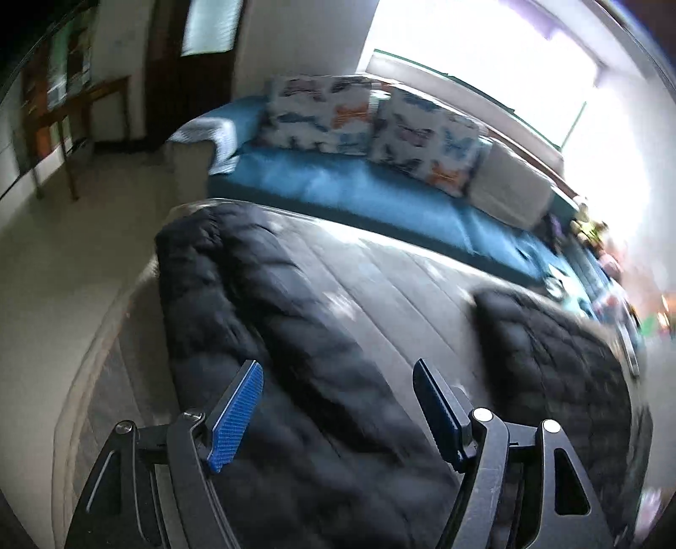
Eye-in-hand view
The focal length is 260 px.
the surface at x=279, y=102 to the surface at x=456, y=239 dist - 1.189 m.
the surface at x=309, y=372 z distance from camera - 0.152 m.
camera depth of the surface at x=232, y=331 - 0.158 m.
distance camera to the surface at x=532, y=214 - 1.309 m.
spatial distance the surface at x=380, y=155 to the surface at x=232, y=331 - 1.447 m.
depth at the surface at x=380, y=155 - 1.311 m.
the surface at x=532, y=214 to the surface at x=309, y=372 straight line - 1.858 m.
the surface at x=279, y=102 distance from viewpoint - 1.118 m.
